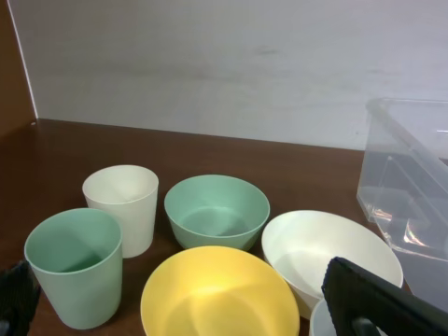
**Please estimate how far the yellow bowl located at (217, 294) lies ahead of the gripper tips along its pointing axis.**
Roughly 13.5 centimeters ahead of the tips.

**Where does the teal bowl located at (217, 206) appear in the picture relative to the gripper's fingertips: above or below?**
The teal bowl located at (217, 206) appears above the gripper's fingertips in the picture.

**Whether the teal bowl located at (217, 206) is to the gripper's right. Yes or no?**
Yes

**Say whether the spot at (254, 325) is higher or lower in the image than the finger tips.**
The spot at (254, 325) is lower in the image.

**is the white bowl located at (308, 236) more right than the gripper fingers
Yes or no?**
Yes

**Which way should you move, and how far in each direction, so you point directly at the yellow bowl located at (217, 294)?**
Go 3.2 centimeters right and 16.1 centimeters down.

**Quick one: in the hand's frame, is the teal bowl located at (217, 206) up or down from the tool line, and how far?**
The TCP, moving up or down in gripper coordinates to center on the teal bowl located at (217, 206), needs to go 15.3 centimeters down.

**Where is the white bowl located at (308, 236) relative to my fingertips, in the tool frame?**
It's 14.1 centimeters right, 14.6 centimeters down and 20.2 centimeters forward in the gripper's frame.

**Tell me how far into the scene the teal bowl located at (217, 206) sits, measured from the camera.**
40.9 centimeters.

